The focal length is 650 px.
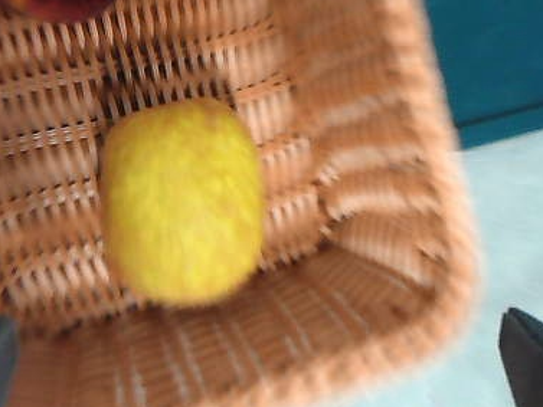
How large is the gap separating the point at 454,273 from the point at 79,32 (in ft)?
0.55

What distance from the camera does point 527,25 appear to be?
1.002 feet

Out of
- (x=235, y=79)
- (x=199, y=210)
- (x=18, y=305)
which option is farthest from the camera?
(x=235, y=79)

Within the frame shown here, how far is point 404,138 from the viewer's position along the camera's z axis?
22.6cm

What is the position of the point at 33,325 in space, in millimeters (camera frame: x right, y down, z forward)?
(-90, 46, 248)

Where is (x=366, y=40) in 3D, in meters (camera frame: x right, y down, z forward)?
(0.034, -0.058, 0.229)

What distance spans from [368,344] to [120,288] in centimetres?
9.8

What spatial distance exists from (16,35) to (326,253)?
149 millimetres

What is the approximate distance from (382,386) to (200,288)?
0.374 ft

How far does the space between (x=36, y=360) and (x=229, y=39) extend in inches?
5.67

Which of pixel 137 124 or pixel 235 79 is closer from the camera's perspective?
pixel 137 124

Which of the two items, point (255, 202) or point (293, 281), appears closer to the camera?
point (255, 202)

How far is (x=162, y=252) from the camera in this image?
0.22 metres

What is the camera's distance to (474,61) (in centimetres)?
30.0

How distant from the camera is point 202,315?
0.25 metres

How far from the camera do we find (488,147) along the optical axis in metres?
0.30

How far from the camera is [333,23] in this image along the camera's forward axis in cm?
24.0

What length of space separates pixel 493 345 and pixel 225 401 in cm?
15.0

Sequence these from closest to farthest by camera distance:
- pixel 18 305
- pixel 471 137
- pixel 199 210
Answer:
pixel 199 210, pixel 18 305, pixel 471 137

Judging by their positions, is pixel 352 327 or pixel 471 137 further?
pixel 471 137

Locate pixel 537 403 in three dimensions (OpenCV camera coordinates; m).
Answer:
(0.044, 0.033, 0.110)

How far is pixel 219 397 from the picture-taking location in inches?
8.29

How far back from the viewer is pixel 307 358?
220mm
